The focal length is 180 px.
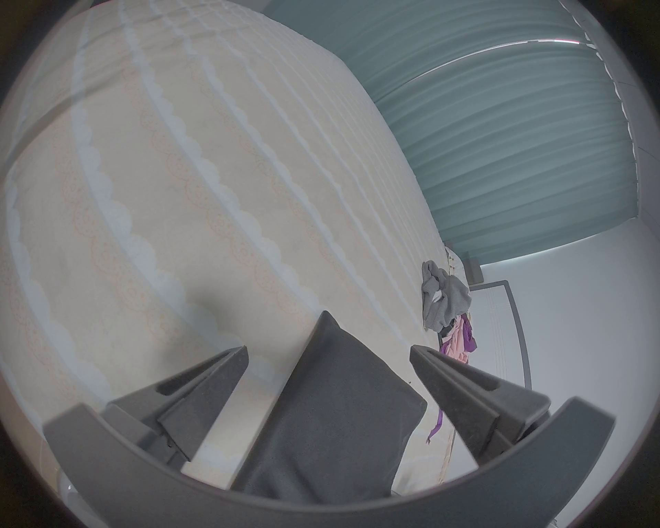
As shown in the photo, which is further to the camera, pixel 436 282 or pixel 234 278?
pixel 436 282

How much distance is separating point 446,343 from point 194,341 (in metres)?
0.715

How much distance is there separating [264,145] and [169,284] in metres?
0.164

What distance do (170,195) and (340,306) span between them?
0.618 ft

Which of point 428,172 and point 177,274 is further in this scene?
point 428,172

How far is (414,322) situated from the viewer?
14.50 inches

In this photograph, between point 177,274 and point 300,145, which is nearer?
point 177,274

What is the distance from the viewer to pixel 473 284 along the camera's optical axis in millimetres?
1293

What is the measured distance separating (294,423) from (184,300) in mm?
122

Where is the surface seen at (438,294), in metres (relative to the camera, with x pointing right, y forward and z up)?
(0.306, 0.452, -0.084)

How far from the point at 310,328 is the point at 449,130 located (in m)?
1.552

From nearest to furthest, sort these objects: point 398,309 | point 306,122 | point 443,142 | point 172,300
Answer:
1. point 172,300
2. point 306,122
3. point 398,309
4. point 443,142

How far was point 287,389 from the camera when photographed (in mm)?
126

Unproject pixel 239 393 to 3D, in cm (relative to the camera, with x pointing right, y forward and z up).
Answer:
(-6.4, 10.1, -9.2)

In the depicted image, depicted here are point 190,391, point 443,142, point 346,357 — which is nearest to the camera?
point 190,391

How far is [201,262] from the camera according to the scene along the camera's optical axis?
106 mm

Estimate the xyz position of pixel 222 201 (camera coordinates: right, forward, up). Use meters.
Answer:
(-0.085, 0.124, 0.050)

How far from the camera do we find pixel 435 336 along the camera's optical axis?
0.510 metres

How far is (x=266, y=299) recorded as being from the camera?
13.7cm

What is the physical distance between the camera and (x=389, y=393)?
0.684 feet

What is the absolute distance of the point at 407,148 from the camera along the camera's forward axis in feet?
3.811

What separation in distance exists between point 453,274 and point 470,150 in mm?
920

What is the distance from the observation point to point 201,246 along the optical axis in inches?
4.23
